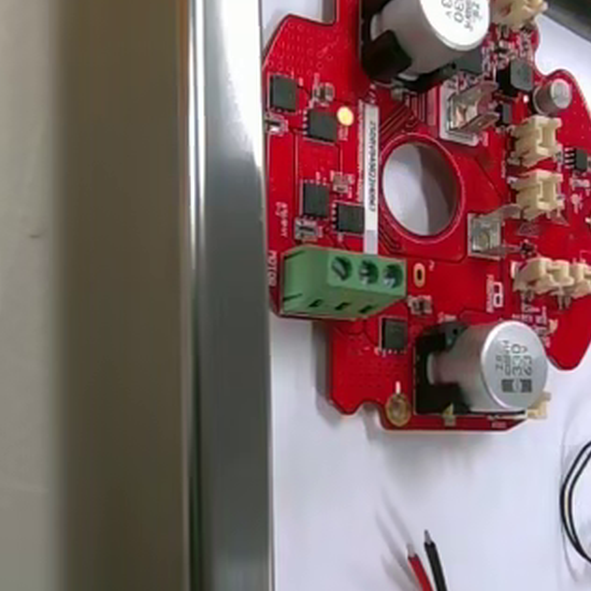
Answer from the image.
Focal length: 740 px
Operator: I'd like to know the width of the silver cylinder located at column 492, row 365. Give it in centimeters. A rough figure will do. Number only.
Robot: 2
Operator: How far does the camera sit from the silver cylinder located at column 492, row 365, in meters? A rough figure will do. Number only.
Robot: 0.13
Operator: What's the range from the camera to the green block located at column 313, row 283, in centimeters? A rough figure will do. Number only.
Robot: 12
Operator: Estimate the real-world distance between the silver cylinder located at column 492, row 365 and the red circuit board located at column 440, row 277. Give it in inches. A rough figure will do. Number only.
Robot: 1
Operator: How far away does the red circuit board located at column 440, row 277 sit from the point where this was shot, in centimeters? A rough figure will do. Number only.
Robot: 15
